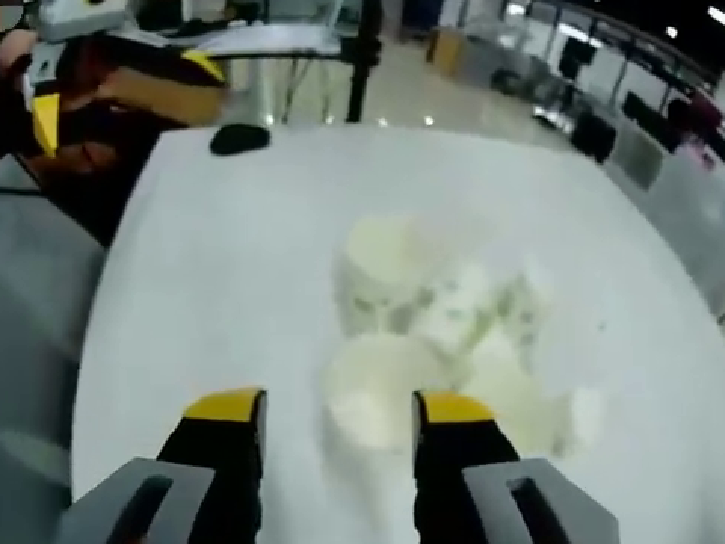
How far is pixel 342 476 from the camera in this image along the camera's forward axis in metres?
0.200

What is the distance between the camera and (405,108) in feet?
9.263

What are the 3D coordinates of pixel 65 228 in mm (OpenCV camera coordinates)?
(-310, -40, 227)

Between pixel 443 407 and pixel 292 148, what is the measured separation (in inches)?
18.53

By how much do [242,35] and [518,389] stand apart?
0.753 meters

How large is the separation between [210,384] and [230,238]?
0.168 m

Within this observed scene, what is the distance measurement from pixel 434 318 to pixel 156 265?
27.6 cm

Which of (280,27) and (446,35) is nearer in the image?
(280,27)

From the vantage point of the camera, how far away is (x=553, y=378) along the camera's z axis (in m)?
0.283

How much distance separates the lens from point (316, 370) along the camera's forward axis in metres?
0.253

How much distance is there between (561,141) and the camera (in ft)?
11.040

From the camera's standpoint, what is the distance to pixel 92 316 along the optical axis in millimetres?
229

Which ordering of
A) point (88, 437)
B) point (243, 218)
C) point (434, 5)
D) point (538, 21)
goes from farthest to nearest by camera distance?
point (434, 5) > point (538, 21) > point (243, 218) > point (88, 437)

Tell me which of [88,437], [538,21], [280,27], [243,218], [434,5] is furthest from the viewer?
[434,5]

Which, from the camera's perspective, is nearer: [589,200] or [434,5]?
[589,200]

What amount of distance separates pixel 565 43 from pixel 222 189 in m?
4.789

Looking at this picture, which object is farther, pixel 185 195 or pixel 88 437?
pixel 185 195

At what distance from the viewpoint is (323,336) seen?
0.904ft

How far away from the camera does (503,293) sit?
27.4cm

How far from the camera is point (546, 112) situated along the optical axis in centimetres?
387.7

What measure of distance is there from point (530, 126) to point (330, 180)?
13.432ft

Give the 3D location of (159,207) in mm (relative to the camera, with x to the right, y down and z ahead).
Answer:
(-255, -79, 341)

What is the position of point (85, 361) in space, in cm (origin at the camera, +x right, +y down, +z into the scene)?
(-24.5, 8.7, 19.9)
